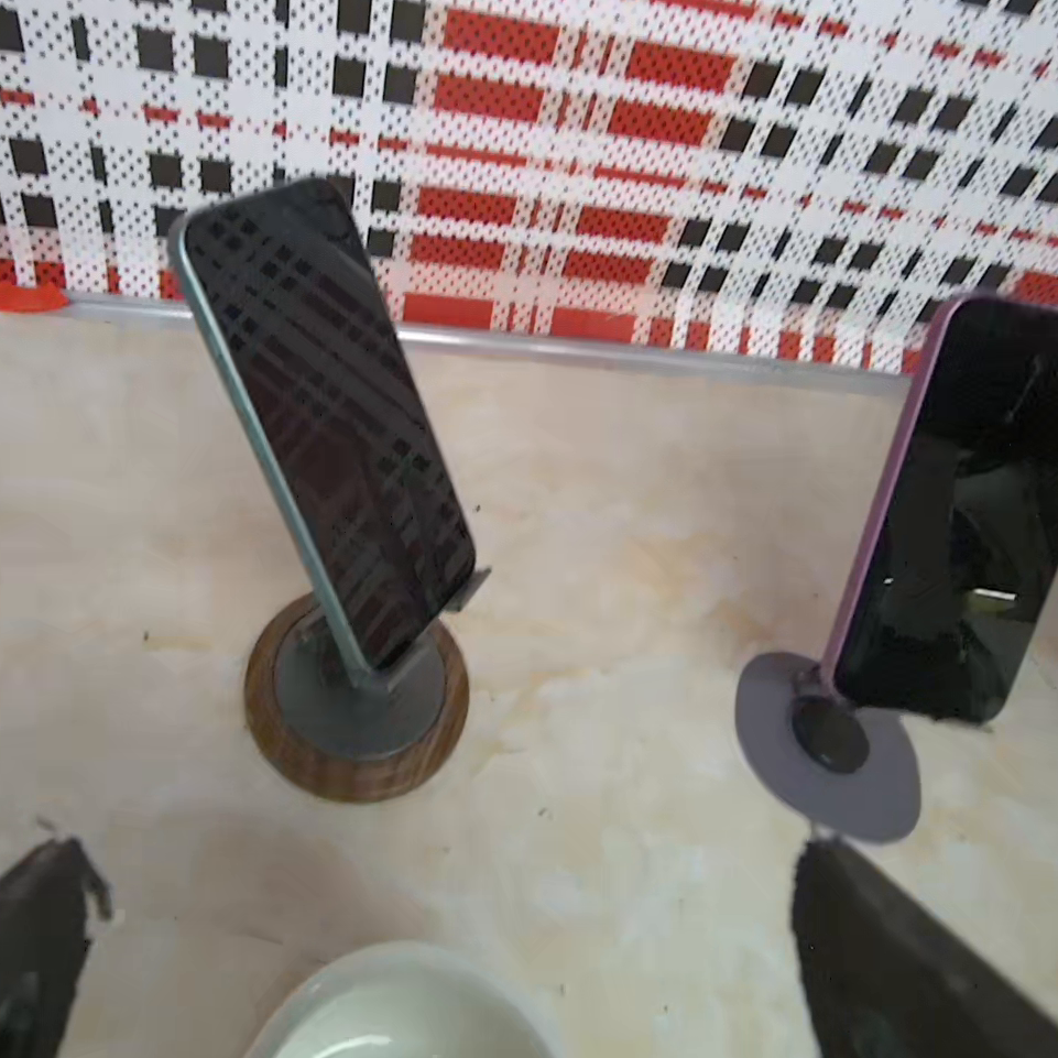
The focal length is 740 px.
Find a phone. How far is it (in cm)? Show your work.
Pixel: (1022, 379)
Endpoints: (911, 712), (1045, 308)
Size in pixels = √((1045 - 911)² + (712 - 308)²) = 426 px
True size ≈ 14.8 cm
Depth = focal length × true size / size in pixels = 740 × 14.8 / 426 = 25.7 cm
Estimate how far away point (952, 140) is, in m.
0.502
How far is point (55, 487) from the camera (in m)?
0.364
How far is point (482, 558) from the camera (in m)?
0.378
